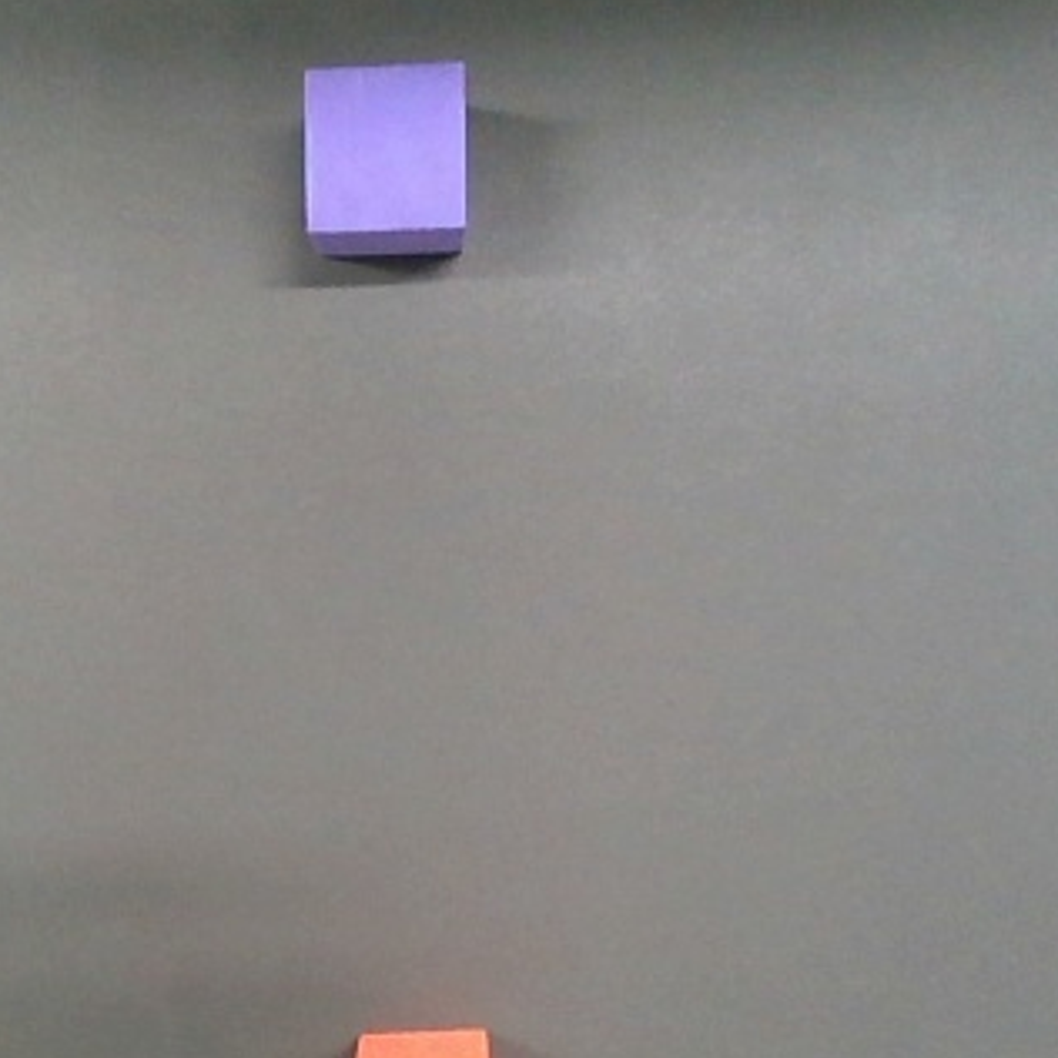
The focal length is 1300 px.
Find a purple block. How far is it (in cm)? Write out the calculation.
Pixel: (380, 125)
Edge pixels: (306, 160), (463, 160)
Apparent size = 463 - 306 = 157 px
True size: about 6.0 cm
Depth = focal length * true size / apparent size = 1300 * 6.0 / 157 = 49.7 cm
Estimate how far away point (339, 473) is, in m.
0.568
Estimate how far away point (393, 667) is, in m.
0.582
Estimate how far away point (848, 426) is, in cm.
54.9
